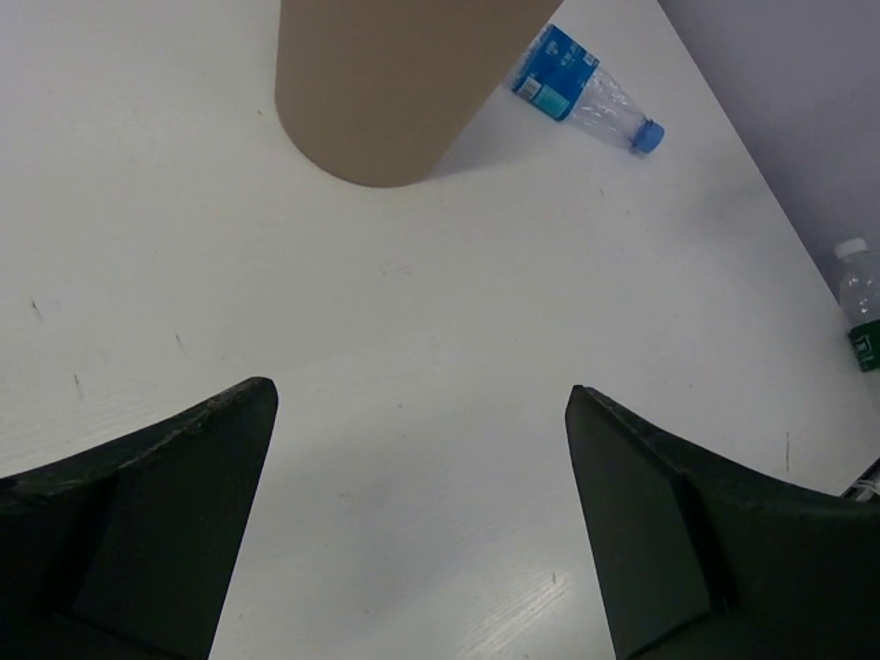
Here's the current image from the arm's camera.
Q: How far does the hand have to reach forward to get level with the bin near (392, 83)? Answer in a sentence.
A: Measured along the approach axis, the fingertips are short of the bin near (392, 83) by 26.1 centimetres.
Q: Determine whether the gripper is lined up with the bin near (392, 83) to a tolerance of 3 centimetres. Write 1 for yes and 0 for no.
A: 0
